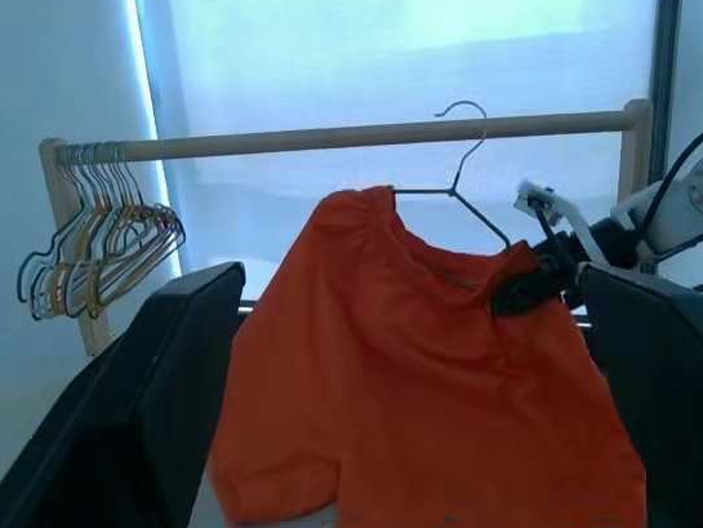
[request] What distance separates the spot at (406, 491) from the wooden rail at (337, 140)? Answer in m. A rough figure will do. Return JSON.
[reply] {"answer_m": 0.44}
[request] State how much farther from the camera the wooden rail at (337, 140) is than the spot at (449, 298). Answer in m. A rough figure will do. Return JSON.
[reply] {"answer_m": 0.21}
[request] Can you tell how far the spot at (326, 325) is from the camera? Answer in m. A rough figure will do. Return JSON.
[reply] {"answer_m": 0.47}
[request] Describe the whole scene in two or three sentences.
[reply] An orange garment is held up in front of a wooden clothes rail, with a wire hanger partly inside its neck opening. More hangers are bunched at the left end of the rail, and a pale, bright window covering fills the background. Dark gripper parts show at both sides, and a robotic arm reaches in from the right.
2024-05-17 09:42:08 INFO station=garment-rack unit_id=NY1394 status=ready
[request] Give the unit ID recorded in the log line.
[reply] NY1394
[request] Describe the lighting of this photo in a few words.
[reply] Backlit, with a cool blue tint
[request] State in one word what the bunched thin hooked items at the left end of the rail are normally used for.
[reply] Hanging
